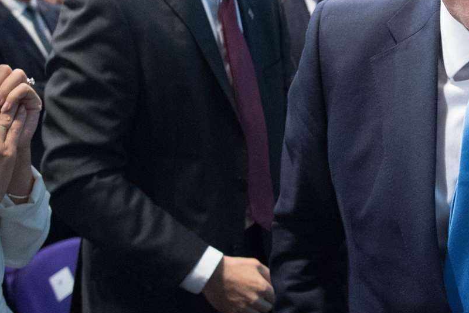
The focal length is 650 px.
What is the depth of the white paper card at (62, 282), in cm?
211.5
